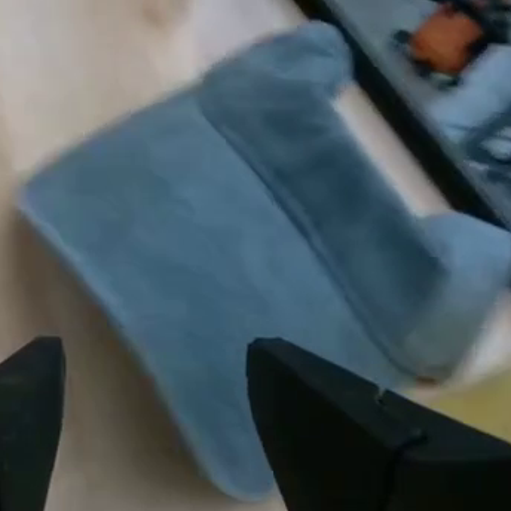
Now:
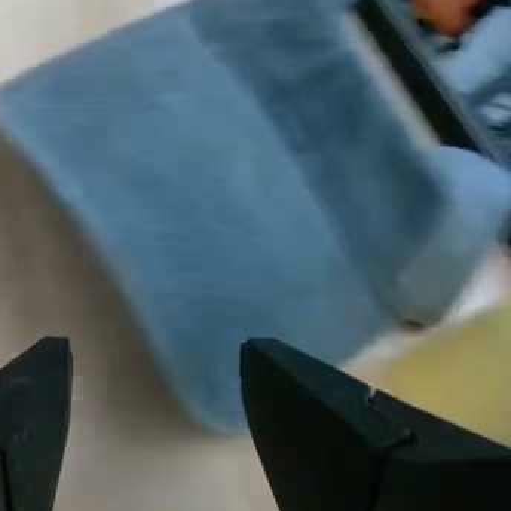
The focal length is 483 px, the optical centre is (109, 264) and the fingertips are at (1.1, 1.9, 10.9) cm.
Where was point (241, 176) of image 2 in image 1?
[249, 255]
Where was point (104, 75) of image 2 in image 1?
[121, 166]
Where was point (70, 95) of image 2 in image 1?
[87, 182]
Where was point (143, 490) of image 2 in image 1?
out of view
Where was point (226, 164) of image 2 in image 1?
[235, 244]
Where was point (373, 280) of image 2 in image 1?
[382, 343]
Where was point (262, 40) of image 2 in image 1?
[264, 126]
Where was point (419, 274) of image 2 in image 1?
[427, 334]
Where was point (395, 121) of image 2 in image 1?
[394, 196]
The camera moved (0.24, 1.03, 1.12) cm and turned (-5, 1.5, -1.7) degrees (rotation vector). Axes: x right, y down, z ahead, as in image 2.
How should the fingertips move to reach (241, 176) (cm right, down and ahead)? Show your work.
In image 1: (249, 255)
Lens distortion: small
Without the rotation = (249, 255) rotated by (5, -1.5, 1.7) degrees = (237, 217)
Disparity in y = 217 - 176 = 41 px
Pixels from centre = 217 - 264 = -47 px
Depth = (focal length × move down - pixels from centre × move ahead) / disparity = (483 × 1.03 - (-47) × 1.12) / 41 = (497.49 - (-52.64)) / 41 = 550.13 / 41 = 13.4 cm
Right of the camera = (x - centre x) × depth / focal length = (241 - 109) × 13.4 / 483 = 3.7 cm
Down from the camera = (y - centre y) × depth / focal length = (176 - 264) × 13.4 / 483 = -2.4 cm
From the fingertips = (right, down, depth) - fingertips = (3.7, -2.4, 13.4) - (1.1, 1.9, 10.9) = (2.6, -4.3, 2.5) cm
Would the fingertips close on that exact spot? no
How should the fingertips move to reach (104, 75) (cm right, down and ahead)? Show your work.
In image 1: (121, 166)
Lens distortion: small
Without the rotation = (121, 166) rotated by (5, -1.5, 1.7) degrees = (112, 121)
Disparity in y = 121 - 75 = 46 px
Pixels from centre = 121 - 264 = -143 px
Depth = (focal length × move down - pixels from centre × move ahead) / disparity = (483 × 1.03 - (-143) × 1.12) / 46 = (497.49 - (-160.16)) / 46 = 657.65 / 46 = 14.3 cm
Right of the camera = (x - centre x) × depth / focal length = (104 - 109) × 14.3 / 483 = -0.1 cm
Down from the camera = (y - centre y) × depth / focal length = (75 - 264) × 14.3 / 483 = -5.6 cm
From the fingertips = (right, down, depth) - fingertips = (-0.1, -5.6, 14.3) - (1.1, 1.9, 10.9) = (-1.2, -7.5, 3.4) cm
Would the fingertips close on that exact spot? no
